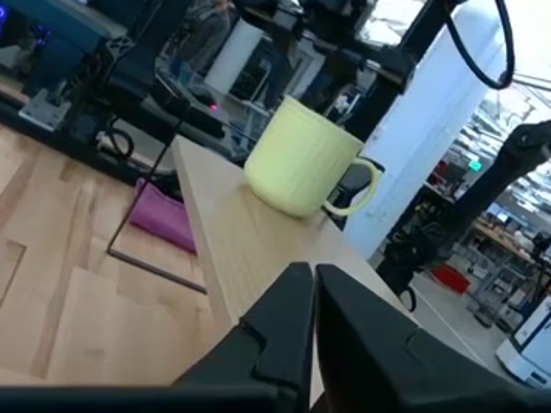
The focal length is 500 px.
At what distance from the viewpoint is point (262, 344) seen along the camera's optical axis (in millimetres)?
69

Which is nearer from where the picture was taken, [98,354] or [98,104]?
[98,354]

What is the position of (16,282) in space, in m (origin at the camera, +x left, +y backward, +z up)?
(0.208, -0.397, -0.061)

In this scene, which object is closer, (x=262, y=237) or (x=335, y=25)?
(x=262, y=237)

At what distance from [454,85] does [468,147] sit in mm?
985

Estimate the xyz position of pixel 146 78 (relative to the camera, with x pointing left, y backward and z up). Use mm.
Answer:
(176, -672, 174)

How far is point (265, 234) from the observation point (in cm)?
36.7

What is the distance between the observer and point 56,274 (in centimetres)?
43.8

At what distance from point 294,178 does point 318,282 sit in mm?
361

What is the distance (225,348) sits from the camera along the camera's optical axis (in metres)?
0.068

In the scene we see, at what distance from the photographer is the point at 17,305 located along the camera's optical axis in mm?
375

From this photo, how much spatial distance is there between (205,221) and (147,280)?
0.766 feet

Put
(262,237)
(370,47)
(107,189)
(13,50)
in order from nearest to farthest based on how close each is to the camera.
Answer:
(262,237) < (370,47) < (107,189) < (13,50)

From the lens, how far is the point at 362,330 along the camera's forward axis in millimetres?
73

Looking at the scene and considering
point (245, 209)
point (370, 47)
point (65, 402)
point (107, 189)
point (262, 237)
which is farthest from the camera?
point (107, 189)

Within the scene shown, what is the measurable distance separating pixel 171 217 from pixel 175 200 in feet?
0.206

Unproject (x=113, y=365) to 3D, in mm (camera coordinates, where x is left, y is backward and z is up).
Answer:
(123, -379, -121)

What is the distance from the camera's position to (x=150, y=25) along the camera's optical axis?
64.6cm

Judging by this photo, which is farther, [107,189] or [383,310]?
[107,189]

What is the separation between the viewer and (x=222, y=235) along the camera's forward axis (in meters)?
0.313

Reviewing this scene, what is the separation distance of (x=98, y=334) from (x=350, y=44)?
12.96 inches

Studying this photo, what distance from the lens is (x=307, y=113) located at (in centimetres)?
43.9

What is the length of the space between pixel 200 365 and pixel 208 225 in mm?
254
